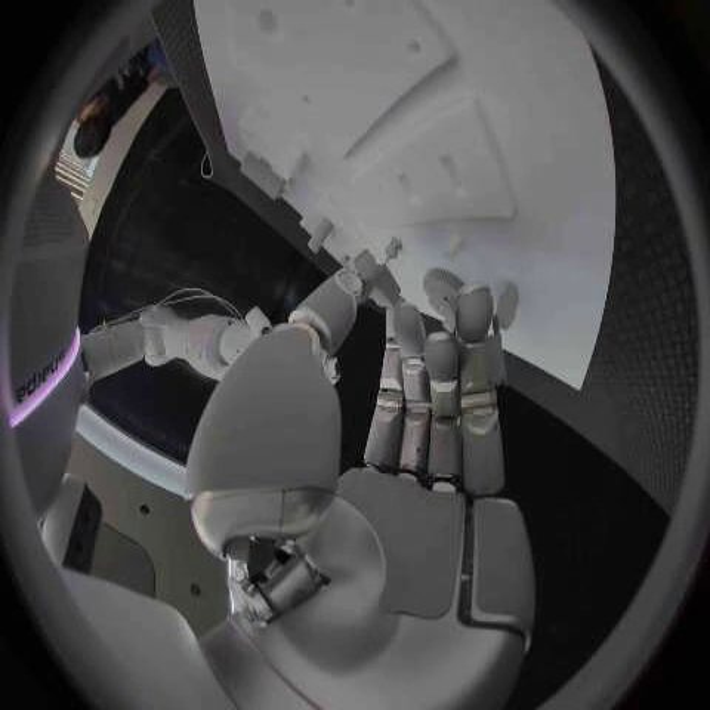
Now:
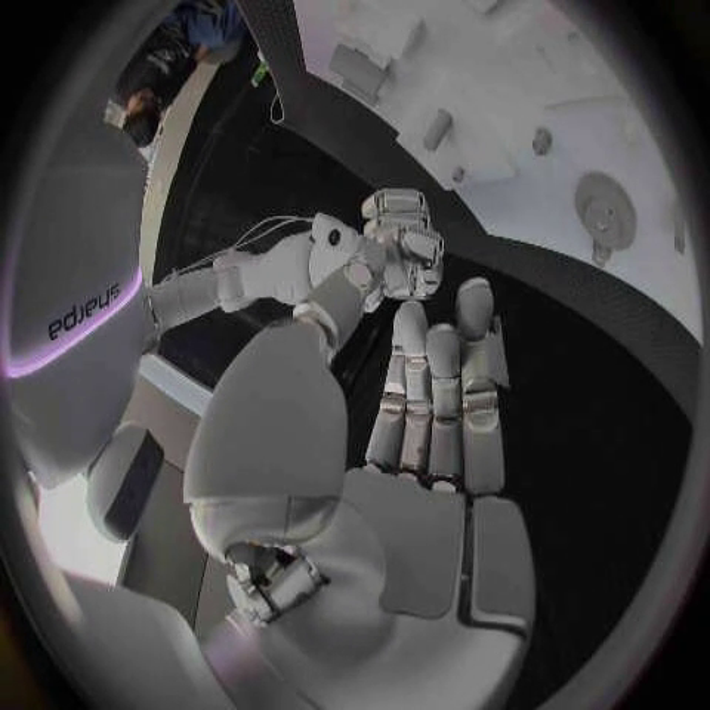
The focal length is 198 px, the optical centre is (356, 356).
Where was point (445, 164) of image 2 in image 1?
[337, 248]
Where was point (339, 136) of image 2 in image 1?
[259, 202]
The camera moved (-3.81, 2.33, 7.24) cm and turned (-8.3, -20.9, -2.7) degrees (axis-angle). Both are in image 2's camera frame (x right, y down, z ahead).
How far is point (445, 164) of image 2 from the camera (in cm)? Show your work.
Same point in image 1: (337, 248)
Lens distortion: too large to triangulate
Depth by eye ≈ 21.1 cm
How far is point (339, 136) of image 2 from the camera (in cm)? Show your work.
Same point in image 1: (259, 202)
Lens distortion: too large to triangulate
Depth by eye ≈ 36.2 cm
